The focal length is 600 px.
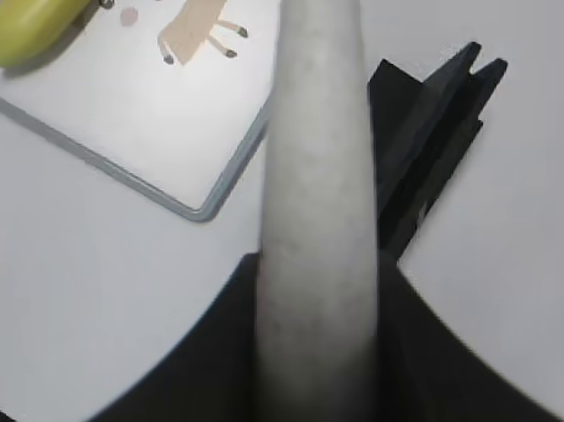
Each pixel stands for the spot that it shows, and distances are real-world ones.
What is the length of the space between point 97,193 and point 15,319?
3.66 inches

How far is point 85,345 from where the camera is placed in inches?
15.57

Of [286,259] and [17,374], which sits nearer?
[286,259]

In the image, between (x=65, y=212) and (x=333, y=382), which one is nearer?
(x=333, y=382)

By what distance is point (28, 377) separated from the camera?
0.397m

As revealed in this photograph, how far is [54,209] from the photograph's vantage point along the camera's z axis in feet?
1.286

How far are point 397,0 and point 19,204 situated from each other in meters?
0.272

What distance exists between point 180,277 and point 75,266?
6.5 cm

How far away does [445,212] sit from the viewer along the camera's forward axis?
38.6cm

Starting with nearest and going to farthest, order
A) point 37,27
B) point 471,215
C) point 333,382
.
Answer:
point 333,382 → point 37,27 → point 471,215

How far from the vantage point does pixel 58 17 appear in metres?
0.358

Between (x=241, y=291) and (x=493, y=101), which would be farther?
(x=493, y=101)

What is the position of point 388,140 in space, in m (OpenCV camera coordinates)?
(0.065, -0.043, 0.362)

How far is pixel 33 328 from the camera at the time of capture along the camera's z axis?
396 mm

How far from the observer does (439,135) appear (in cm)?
27.4

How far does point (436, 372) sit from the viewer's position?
0.077m

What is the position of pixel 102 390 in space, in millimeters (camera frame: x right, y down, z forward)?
(-112, 112, 397)

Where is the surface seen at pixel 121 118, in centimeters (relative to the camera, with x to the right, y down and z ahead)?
(-10.0, -5.8, 38.4)

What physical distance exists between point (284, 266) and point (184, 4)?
0.320m

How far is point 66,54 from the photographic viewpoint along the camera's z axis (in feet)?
1.256

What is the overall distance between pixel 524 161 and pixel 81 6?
29.2 cm

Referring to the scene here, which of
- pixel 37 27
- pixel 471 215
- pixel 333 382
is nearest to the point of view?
pixel 333 382

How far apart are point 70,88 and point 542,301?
33.0 cm
